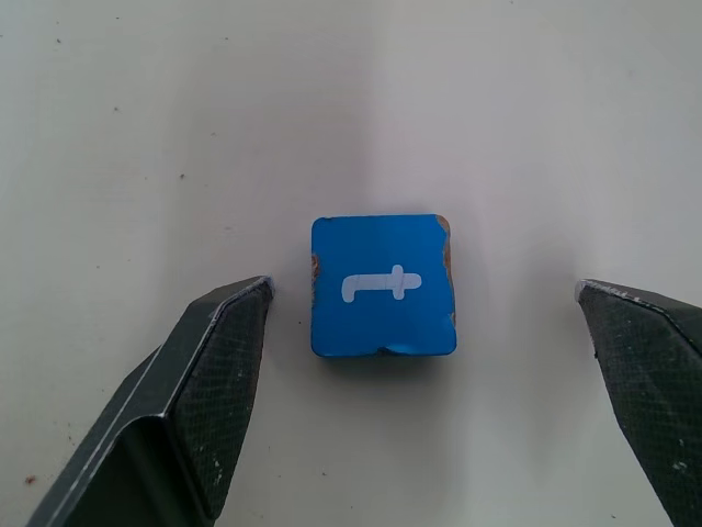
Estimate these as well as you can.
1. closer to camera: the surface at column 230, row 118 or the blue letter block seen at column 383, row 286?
the blue letter block seen at column 383, row 286
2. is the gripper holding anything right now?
no, it's open and empty
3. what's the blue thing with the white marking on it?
a small letter block
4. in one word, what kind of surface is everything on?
tabletop
